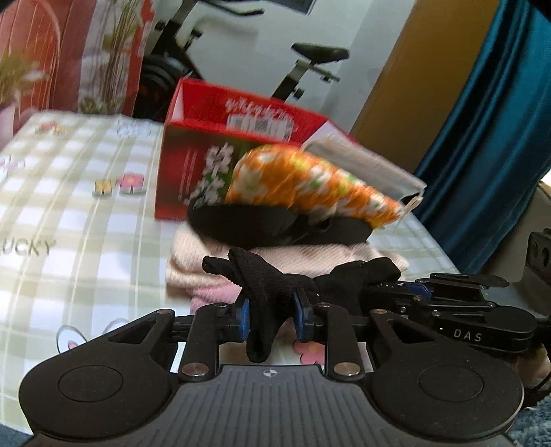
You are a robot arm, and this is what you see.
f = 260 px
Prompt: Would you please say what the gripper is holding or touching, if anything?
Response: A piece of black cloth

Prompt: Need depth of the spot at pixel (362, 161) from the camera.
Response: about 9.0 inches

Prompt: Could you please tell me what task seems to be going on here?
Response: Pieces of fabric are being handled and sorted on a table.

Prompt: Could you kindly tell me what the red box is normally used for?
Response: Storing or carrying things

Prompt: what is distance of the black knit cloth at pixel (265, 279) to the camera
Response: about 5.5 inches

Prompt: Tell me the distance between the spot at pixel (362, 161) and the spot at pixel (310, 185).
Response: about 2.6 inches

Prompt: what is distance of the open red box at pixel (193, 165) to the camera
Response: about 10.0 inches

